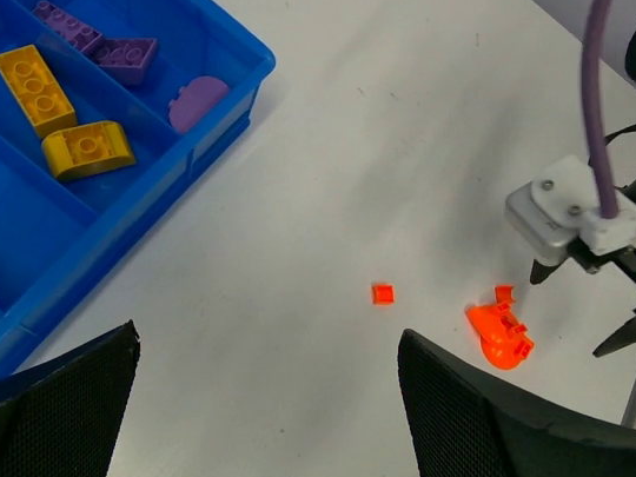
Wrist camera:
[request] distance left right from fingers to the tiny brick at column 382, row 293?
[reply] Right by 90 mm.
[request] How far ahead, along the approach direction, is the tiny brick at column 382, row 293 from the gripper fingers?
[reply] 168 mm.
